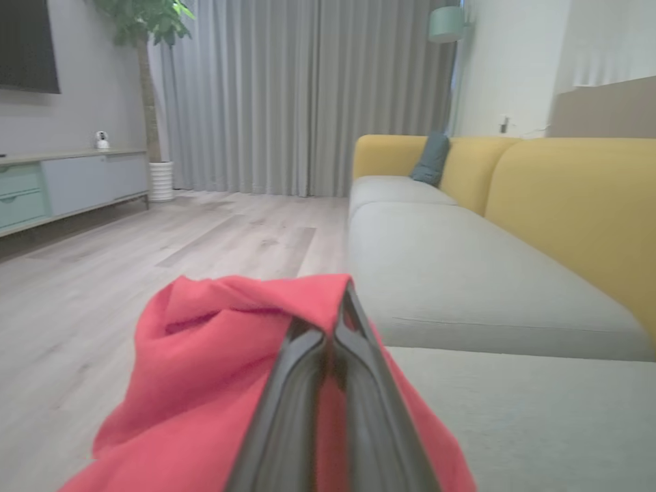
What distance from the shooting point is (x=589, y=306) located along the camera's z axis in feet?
2.113

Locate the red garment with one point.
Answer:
(210, 369)

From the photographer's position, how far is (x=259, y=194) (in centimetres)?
376.2

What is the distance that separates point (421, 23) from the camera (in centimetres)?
328.1

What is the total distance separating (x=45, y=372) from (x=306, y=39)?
3.507 m

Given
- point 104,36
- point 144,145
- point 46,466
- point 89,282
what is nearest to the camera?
point 46,466

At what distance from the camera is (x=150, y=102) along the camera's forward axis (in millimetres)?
2974

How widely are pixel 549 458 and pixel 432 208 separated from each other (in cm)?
124.2

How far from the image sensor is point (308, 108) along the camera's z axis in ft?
11.741

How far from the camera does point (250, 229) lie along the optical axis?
2394mm

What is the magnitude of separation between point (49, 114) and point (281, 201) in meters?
1.938

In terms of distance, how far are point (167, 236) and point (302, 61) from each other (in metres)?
2.349

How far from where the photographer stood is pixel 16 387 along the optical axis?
32.65 inches

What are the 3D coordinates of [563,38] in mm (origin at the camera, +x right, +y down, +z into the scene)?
(1113, -983, 1569)

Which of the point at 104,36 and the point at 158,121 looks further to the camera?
the point at 158,121

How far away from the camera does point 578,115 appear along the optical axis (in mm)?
1436

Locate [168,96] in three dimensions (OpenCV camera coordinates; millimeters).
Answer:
(-1730, -1627, 3636)

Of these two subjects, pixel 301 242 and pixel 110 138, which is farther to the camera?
pixel 110 138
